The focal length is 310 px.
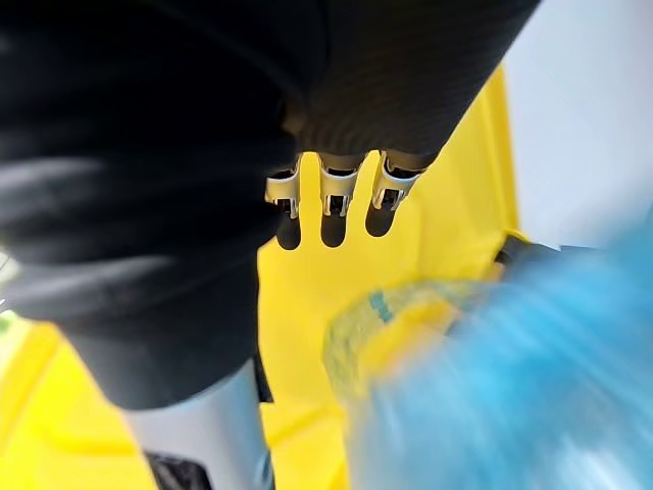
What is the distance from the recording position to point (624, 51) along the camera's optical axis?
1.414 ft

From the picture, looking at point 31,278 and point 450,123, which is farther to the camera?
point 450,123

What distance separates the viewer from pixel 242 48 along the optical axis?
0.148 feet

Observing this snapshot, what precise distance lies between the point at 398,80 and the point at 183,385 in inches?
2.87

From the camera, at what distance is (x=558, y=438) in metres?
0.153

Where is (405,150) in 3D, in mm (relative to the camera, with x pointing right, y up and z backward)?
(24, 29, -82)

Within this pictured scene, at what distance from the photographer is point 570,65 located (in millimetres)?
389

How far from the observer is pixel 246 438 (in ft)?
0.230

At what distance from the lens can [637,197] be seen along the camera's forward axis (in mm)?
511

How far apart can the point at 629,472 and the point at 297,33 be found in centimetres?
21.3

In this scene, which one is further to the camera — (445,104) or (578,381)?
(578,381)

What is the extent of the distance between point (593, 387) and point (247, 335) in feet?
0.608

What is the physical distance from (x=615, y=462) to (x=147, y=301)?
0.208 metres

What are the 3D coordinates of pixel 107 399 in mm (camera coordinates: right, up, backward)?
(-41, -28, -60)

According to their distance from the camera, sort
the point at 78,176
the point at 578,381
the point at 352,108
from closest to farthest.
the point at 78,176 < the point at 352,108 < the point at 578,381

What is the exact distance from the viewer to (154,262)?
0.163ft

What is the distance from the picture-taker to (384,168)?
0.113m

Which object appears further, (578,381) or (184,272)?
(578,381)

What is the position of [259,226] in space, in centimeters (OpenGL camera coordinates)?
(-1.1, 0.6, -6.1)

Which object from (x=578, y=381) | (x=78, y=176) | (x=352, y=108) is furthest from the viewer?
(x=578, y=381)

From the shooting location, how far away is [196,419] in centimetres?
6.3

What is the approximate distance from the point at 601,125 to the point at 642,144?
13.6cm

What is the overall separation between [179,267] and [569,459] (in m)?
0.200
